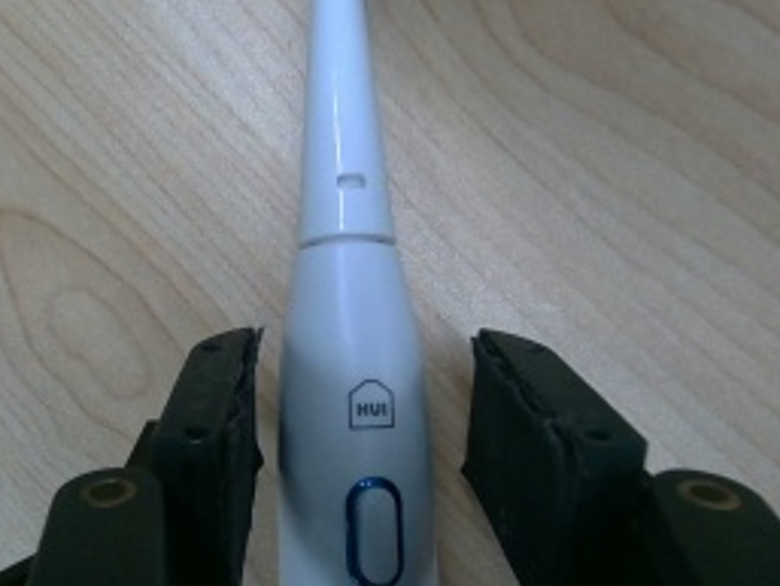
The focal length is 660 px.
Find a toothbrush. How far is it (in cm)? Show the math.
Pixel: (356, 514)
Endpoints: (287, 343), (418, 338)
Size in the image = sqrt((418 - 287)**2 + (343 - 338)**2) = 131 px
True size ~ 1.7 cm
Depth = focal length * true size / size in the image = 660 * 1.7 / 131 = 8.6 cm
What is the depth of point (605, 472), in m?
0.068
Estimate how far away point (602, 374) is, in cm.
11.4
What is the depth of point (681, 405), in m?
0.113
